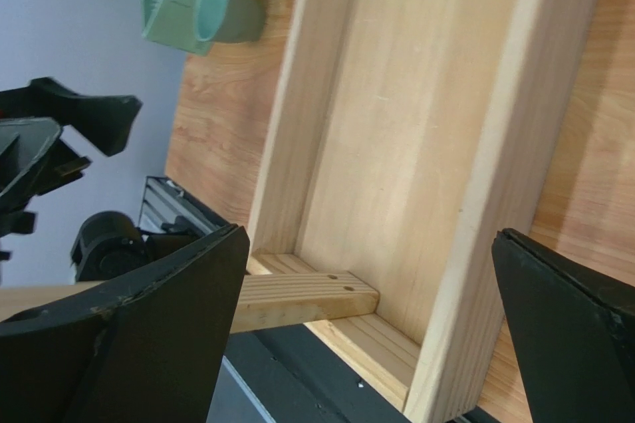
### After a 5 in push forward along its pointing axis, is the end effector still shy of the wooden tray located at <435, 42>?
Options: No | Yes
Yes

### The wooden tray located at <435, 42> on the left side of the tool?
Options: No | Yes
No

